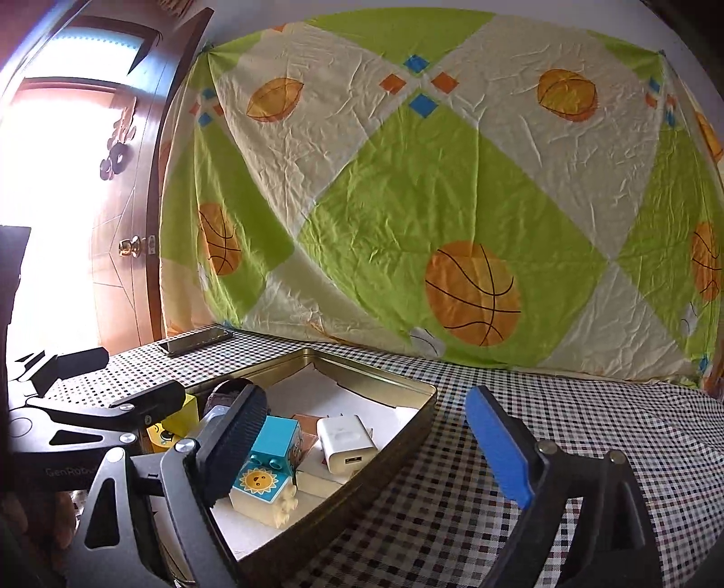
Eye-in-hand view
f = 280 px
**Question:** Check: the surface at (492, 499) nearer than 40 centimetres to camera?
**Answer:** yes

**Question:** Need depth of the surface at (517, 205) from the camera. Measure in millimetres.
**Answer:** 348 millimetres

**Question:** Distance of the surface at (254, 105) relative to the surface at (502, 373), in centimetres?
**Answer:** 71.8 centimetres

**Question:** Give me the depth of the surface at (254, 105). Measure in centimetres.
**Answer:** 43.8 centimetres

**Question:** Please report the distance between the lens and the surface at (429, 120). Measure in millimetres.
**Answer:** 359 millimetres

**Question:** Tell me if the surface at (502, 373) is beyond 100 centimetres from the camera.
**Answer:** no

